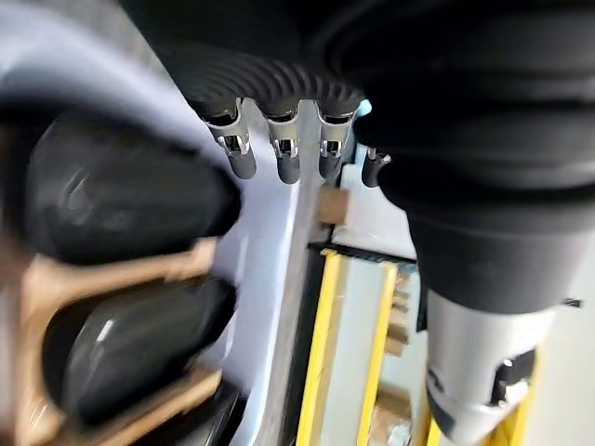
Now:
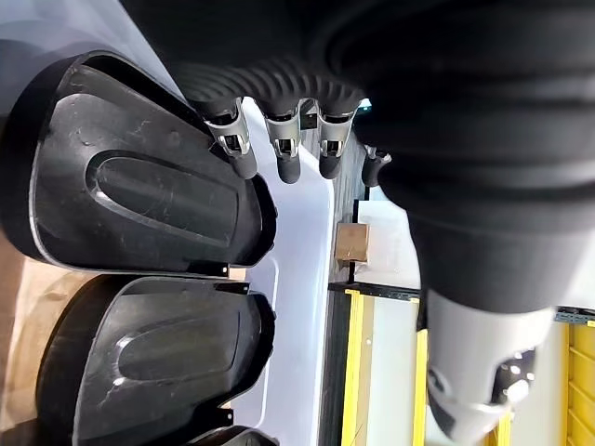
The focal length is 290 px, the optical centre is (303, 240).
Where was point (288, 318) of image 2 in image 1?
[250, 289]
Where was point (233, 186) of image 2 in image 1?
[199, 180]
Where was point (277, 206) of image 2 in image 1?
[244, 192]
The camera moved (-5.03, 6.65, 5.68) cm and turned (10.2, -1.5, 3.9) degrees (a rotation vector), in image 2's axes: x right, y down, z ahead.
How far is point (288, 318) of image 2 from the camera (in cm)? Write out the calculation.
In image 1: (250, 289)
Lens distortion: small
Corrected for the turn = (250, 289) rotated by (-10.2, 1.5, -3.9) degrees = (261, 347)
Parallax in y = 347 - 318 = 29 px
Pixels from centre = 347 - 240 = 107 px
Depth = (focal length * move down - pixels from centre * move ahead) / parallax = (290 * 6.65 - 107 * 5.68) / 29 = (1928.5 - 607.76) / 29 = 1320.74 / 29 = 45.5 cm
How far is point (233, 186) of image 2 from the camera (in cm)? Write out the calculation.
In image 1: (199, 180)
Lens distortion: small
Corrected for the turn = (199, 180) rotated by (-10.2, 1.5, -3.9) degrees = (207, 239)
Parallax in y = 239 - 186 = 53 px
Pixels from centre = 239 - 240 = -1 px
Depth = (focal length * move down - pixels from centre * move ahead) / parallax = (290 * 6.65 - (-1) * 5.68) / 53 = (1928.5 - (-5.68)) / 53 = 1934.18 / 53 = 36.5 cm
